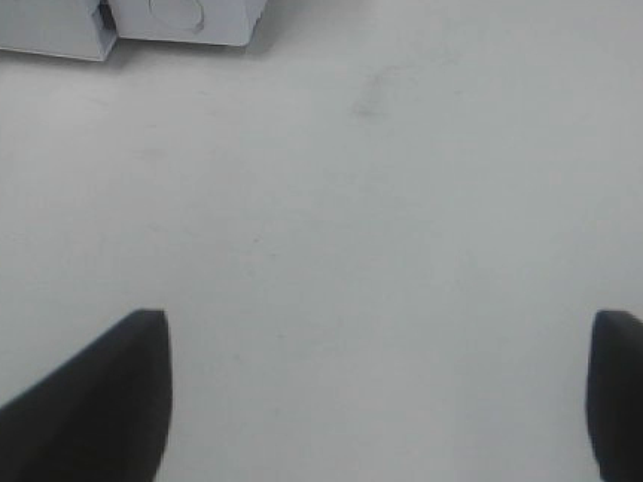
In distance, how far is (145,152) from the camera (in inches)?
19.02

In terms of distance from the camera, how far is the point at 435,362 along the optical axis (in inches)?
15.17

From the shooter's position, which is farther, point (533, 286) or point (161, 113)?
point (161, 113)

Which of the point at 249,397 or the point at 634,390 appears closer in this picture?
the point at 634,390

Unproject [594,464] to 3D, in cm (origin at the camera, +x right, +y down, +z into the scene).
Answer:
(12.7, 10.3, 35.0)

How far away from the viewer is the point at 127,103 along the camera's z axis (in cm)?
51.1

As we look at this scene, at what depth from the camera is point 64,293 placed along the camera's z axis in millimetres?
422

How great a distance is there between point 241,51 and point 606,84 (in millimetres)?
263

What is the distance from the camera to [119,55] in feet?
1.776

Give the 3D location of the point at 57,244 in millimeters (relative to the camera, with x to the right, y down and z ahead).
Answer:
(-150, 1, 442)

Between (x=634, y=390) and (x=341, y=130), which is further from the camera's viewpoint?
(x=341, y=130)

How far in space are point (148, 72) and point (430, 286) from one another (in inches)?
10.29

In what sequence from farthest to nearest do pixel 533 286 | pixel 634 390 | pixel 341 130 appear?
pixel 341 130 → pixel 533 286 → pixel 634 390

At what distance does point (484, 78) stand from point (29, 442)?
0.474 m

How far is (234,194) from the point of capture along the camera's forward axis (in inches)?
18.06

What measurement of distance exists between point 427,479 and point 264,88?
0.284 m

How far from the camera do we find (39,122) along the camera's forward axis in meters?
0.503

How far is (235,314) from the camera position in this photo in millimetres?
409

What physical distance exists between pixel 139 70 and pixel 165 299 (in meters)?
0.196

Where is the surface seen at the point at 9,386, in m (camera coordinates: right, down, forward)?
(-0.152, 0.070, 0.392)

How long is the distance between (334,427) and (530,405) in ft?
0.317

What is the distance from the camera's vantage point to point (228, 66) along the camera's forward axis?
53.0cm

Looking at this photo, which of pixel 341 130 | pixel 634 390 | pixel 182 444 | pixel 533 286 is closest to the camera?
pixel 634 390
